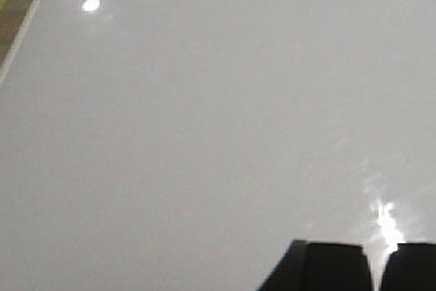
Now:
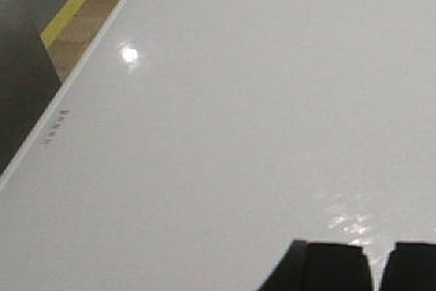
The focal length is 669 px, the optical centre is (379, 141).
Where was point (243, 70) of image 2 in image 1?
[176, 81]
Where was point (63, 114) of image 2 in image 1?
out of view
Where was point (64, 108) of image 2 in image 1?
out of view
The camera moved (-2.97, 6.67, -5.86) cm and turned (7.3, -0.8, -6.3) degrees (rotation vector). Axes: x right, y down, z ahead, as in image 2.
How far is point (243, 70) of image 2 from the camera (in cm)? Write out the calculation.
Same point in image 1: (176, 81)
Lens distortion: small
Without the rotation = (176, 81) rotated by (-7.3, 0.8, 6.3) degrees = (190, 145)
Shift in y = 145 - 70 = 75 px
Pixels from centre = 145 - 141 = 4 px
Depth = (focal length * move down - pixels from centre * move ahead) / shift = (669 * 6.67 - 4 * (-5.86)) / 75 = (4462.23 - (-23.44)) / 75 = 4485.67 / 75 = 59.8 cm
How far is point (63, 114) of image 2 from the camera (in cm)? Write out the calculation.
Same point in image 1: out of view, so can't triangulate
Estimated depth ≈ 56.0 cm
